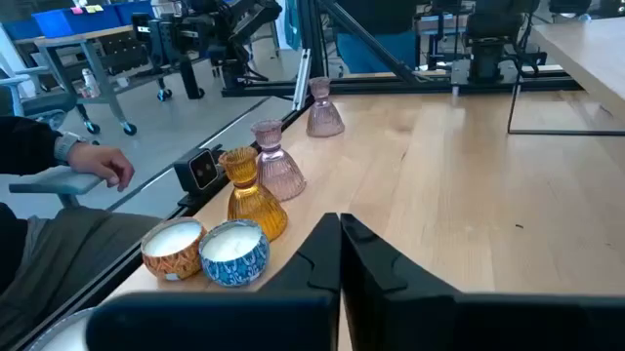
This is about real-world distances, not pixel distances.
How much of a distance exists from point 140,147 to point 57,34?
1131mm

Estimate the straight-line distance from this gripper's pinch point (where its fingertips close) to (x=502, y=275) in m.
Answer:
0.219

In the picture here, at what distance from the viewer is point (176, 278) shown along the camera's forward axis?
0.968 feet

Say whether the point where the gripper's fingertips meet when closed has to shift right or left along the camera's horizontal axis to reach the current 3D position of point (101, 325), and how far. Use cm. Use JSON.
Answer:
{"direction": "left", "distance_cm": 3.4}

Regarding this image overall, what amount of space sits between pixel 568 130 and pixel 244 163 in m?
0.458

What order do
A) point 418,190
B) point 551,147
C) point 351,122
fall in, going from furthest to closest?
point 351,122 → point 551,147 → point 418,190

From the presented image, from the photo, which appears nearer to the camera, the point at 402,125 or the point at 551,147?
the point at 551,147

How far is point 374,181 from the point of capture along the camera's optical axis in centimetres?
40.5

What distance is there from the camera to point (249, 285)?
287 millimetres

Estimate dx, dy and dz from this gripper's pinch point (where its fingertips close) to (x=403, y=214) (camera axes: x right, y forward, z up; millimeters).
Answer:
(89, 234, -24)

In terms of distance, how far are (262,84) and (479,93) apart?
0.527 meters

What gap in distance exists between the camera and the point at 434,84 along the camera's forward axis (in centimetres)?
66.3

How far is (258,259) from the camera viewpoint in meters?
0.279

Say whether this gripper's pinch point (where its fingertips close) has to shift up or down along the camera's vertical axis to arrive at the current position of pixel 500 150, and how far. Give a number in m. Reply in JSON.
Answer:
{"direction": "up", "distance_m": 0.051}

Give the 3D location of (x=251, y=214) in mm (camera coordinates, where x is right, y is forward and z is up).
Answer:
(-61, 322, -40)

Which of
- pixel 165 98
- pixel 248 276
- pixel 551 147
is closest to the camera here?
pixel 248 276

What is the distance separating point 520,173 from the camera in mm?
377

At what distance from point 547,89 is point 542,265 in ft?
1.570

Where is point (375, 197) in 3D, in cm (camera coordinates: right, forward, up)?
(7.6, 37.7, -2.7)

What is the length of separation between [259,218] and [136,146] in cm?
302.8

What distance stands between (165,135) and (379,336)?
3388mm

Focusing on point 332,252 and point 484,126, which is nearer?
point 332,252

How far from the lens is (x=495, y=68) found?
61.9 centimetres

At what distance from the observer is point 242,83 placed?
2.818 feet

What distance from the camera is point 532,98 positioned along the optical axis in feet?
1.845

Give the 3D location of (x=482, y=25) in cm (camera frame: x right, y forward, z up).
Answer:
(31.5, 57.9, 27.4)

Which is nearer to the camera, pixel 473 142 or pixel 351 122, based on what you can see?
pixel 473 142
